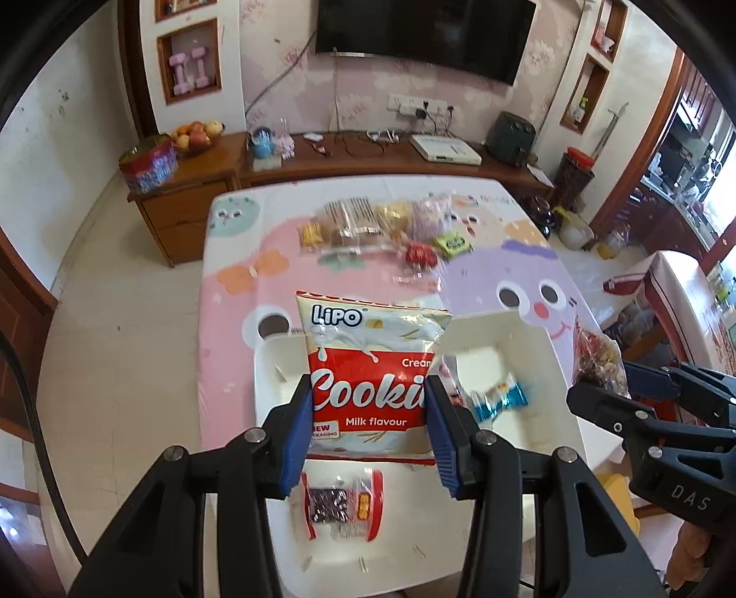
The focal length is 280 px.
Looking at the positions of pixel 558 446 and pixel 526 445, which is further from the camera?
pixel 526 445

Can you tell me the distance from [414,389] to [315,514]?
213 mm

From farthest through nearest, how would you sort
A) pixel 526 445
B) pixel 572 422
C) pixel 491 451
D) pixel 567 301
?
pixel 567 301 → pixel 526 445 → pixel 572 422 → pixel 491 451

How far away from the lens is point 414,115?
4.158ft

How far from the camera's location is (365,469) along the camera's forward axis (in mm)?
272

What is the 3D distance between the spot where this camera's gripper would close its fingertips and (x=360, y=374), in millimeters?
27

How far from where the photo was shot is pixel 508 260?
46.3 cm

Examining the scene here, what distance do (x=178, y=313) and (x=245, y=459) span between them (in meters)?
1.268

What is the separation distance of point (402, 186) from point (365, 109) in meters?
1.054

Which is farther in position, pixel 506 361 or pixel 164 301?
pixel 164 301

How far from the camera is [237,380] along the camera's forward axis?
1.018 feet

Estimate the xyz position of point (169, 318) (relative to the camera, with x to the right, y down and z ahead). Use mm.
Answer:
(-867, 27, 1035)

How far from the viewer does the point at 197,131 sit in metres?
0.846

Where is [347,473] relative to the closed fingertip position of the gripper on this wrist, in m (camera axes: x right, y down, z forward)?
(-0.019, 0.137, 0.137)

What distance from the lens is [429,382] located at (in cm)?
10.9

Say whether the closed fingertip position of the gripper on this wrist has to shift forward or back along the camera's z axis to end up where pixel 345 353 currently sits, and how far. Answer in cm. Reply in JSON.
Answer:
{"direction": "back", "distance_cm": 2.3}

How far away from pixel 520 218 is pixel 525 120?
127.1 cm

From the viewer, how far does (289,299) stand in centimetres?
37.6

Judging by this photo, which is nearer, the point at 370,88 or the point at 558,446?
the point at 558,446

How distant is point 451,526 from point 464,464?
0.269 meters

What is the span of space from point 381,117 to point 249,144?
0.713 meters

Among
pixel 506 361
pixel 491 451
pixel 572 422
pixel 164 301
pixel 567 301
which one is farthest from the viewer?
pixel 164 301

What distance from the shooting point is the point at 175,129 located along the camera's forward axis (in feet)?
2.740

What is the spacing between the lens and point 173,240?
1051 mm

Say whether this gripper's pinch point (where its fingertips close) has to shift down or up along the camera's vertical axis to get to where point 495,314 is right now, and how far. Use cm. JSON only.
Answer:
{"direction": "up", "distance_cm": 3.2}

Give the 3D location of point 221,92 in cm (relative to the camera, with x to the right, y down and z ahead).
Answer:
(-65.2, -99.1, 85.9)

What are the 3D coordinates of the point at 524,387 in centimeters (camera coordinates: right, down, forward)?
(20.5, 9.7, 31.7)
